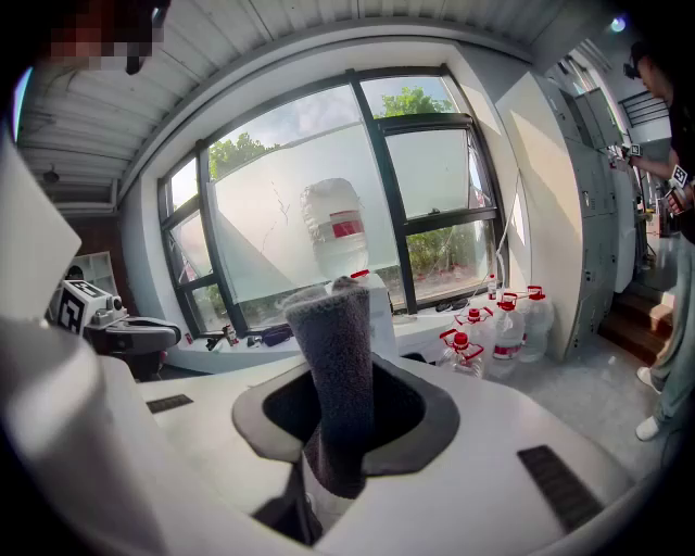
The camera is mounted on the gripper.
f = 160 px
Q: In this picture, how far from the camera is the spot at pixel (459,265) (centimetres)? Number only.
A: 134.9
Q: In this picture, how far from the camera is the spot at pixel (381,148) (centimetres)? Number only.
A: 103.6
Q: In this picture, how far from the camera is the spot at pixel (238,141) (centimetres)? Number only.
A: 119.4
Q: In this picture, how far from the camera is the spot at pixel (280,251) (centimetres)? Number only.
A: 137.7
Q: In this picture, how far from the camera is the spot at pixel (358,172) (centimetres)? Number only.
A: 117.2
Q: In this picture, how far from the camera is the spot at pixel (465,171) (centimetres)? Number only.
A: 107.1
